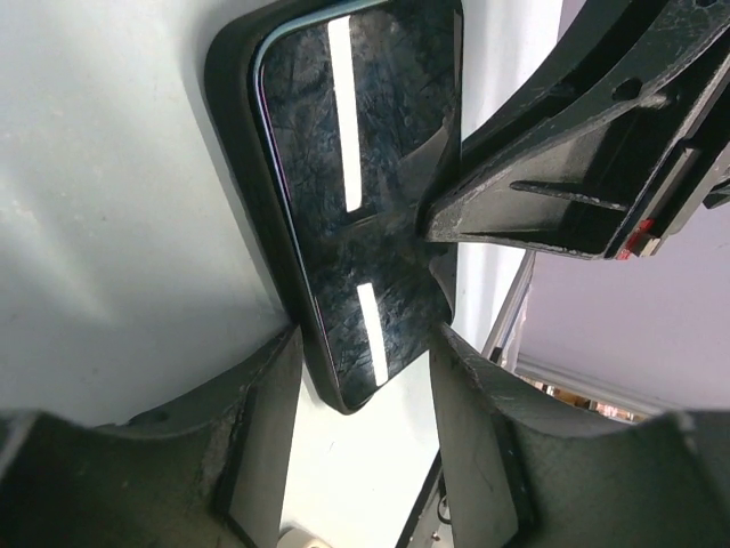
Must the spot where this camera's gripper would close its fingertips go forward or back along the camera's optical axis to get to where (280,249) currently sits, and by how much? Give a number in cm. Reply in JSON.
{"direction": "back", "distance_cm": 2.6}

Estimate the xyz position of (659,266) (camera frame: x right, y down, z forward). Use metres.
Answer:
(0.418, -0.016, 0.635)

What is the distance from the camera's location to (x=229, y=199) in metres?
0.11

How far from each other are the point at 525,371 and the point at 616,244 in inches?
29.55

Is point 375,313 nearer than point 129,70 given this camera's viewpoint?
No

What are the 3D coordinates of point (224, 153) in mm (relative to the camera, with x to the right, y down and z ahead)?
(-35, -30, 107)

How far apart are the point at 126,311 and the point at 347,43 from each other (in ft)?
0.26

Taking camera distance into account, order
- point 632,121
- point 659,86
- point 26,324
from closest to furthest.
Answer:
1. point 26,324
2. point 659,86
3. point 632,121

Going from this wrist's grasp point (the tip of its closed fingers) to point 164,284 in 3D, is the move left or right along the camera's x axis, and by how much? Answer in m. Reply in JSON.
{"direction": "left", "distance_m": 0.045}

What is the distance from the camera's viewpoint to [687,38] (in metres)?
0.14

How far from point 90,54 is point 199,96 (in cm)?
2.4

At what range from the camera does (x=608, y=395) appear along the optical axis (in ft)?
2.72

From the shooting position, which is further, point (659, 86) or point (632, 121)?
point (632, 121)

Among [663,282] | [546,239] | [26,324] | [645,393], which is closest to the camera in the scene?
[26,324]

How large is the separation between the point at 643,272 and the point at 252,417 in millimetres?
713

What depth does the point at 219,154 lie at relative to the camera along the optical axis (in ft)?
0.35

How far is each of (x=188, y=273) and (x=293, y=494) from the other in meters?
0.12

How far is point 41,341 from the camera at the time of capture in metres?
0.08

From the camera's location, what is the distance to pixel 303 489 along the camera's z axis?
190mm

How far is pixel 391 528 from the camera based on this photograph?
347 millimetres

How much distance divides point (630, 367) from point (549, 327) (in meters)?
0.15

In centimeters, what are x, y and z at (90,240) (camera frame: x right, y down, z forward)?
(-5.3, -0.7, 8.4)

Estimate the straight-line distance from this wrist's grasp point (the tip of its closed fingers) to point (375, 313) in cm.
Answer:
1.6

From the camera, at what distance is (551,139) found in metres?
0.15

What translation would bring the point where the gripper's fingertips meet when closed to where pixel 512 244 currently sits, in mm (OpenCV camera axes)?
(59, -31, 28)

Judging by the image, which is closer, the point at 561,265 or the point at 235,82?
the point at 235,82

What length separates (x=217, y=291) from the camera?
11.6cm
